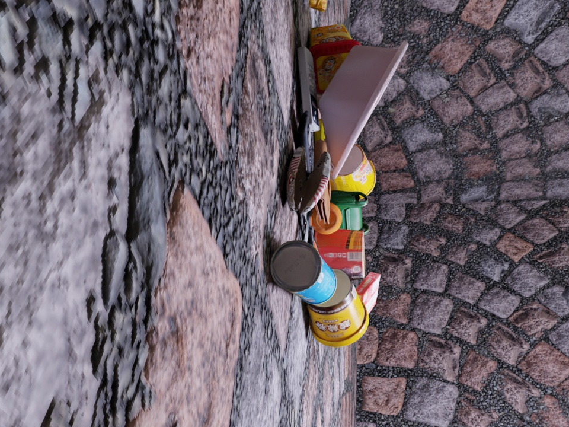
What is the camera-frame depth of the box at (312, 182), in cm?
87.4
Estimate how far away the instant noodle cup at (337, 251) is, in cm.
122.6
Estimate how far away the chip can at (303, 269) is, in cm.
80.9
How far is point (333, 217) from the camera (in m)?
1.134
